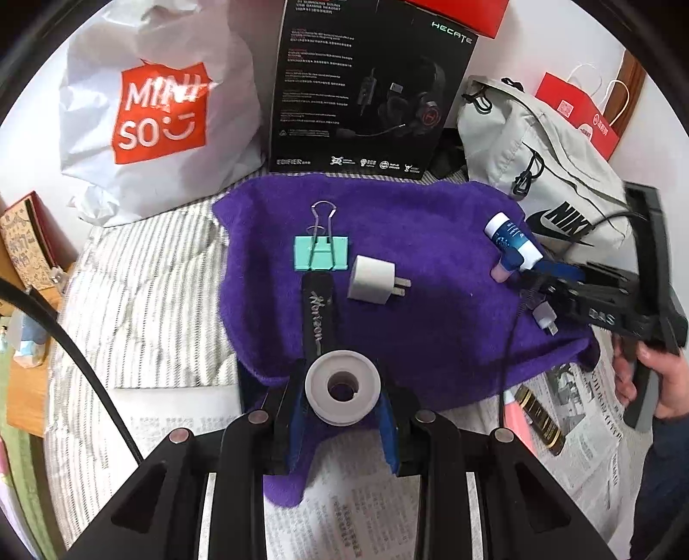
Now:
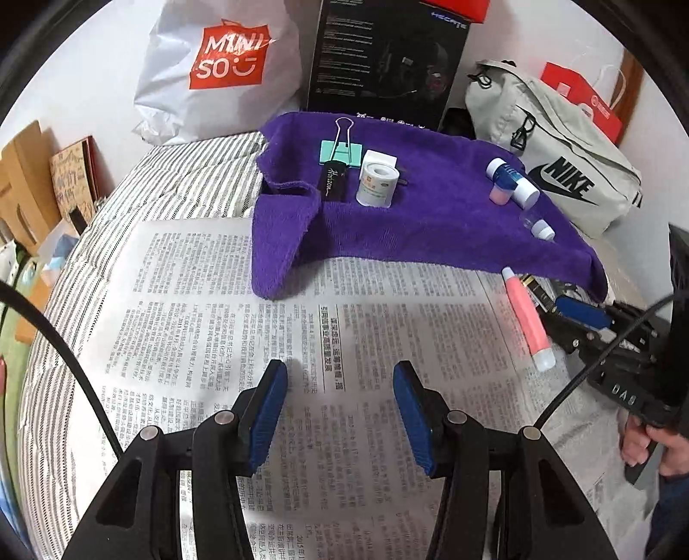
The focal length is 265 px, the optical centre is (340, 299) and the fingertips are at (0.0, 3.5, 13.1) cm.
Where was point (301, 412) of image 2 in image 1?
out of view
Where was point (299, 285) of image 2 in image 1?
[305, 477]
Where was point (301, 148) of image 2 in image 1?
[272, 246]
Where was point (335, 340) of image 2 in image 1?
[349, 526]
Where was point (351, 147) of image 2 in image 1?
[333, 243]
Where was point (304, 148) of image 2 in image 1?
[275, 242]
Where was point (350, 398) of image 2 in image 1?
out of view
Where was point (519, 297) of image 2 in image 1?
[516, 427]
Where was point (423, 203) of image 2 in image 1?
[423, 313]
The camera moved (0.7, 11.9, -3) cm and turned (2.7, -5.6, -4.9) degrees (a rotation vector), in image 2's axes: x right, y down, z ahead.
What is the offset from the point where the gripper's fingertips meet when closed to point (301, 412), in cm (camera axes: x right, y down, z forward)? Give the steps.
Match in image 1: out of view, so can't triangulate
Estimated depth ≈ 11.5 cm
Right of the camera ≈ -1.8 cm
Down from the camera ≈ 5.2 cm
Offset = (right, down, depth) - fingertips = (-1.8, 5.2, 11.5) - (0.0, 3.5, 13.1) = (-1.8, 1.7, -1.6) cm
Is that point where the fingertips would close? maybe
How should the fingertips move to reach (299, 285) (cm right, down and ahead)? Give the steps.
Match in image 1: (305, 477)
Lens distortion: too large to triangulate
Estimated depth ≈ 15.8 cm
Right of the camera = (x - centre x) · depth / focal length = (299 - 340) · 15.8 / 265 = -2.4 cm
Down from the camera = (y - centre y) · depth / focal length = (285 - 299) · 15.8 / 265 = -0.8 cm
Offset = (right, down, depth) - fingertips = (-2.4, -0.8, 15.8) - (0.0, 3.5, 13.1) = (-2.4, -4.3, 2.7) cm
Is that point where the fingertips would close? no
